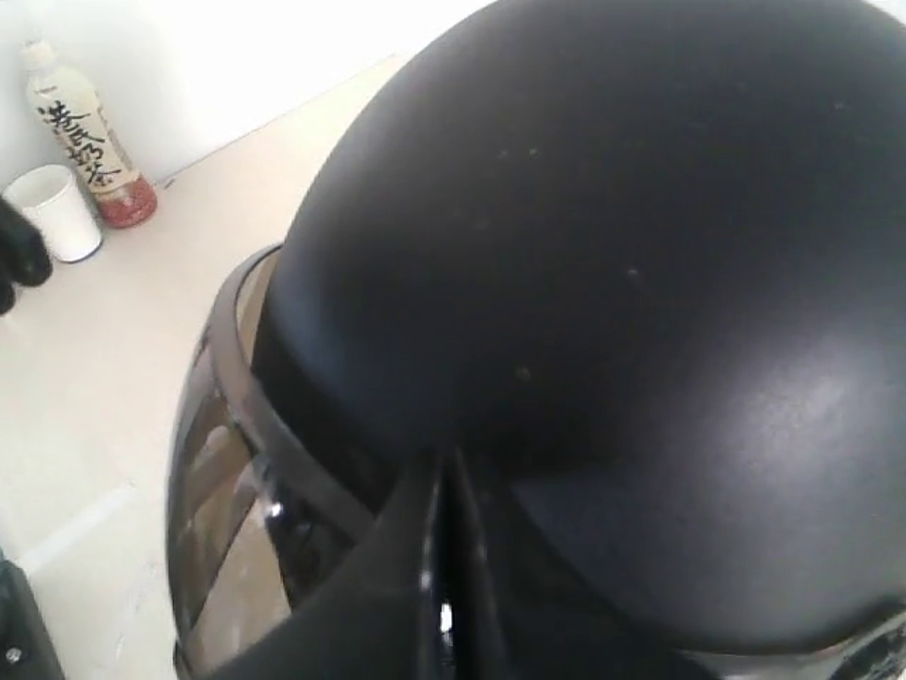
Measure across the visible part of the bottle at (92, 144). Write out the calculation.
True size ≈ 21.9 cm
Edges: (28, 42), (142, 223)
Size in pixels = sqrt((142 - 28)^2 + (223 - 42)^2) = 214 px
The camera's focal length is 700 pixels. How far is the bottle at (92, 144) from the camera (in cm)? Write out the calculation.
Depth = focal length * true size / size in pixels = 700 * 21.9 / 214 = 71.6 cm
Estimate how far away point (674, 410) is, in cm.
10.3
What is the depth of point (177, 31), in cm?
80.7
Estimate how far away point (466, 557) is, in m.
0.088
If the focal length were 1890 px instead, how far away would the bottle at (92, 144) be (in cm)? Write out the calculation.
Depth = focal length * true size / size in pixels = 1890 * 21.9 / 214 = 193.4 cm
